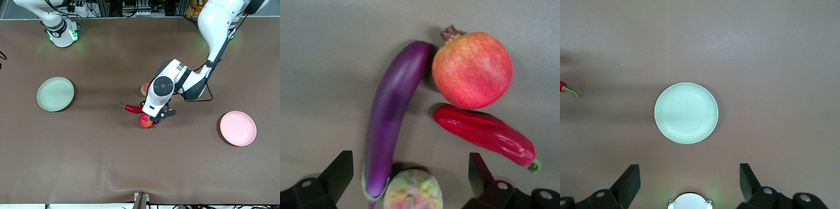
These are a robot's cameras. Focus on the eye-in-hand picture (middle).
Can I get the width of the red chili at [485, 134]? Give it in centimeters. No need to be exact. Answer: 4 centimeters
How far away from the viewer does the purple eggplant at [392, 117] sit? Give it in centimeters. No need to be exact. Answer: 22 centimeters
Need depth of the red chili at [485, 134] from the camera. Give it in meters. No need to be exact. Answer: 0.23 meters
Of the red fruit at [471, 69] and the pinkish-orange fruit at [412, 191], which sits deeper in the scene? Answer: the pinkish-orange fruit
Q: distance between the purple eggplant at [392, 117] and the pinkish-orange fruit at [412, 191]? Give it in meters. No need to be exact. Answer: 0.09 meters
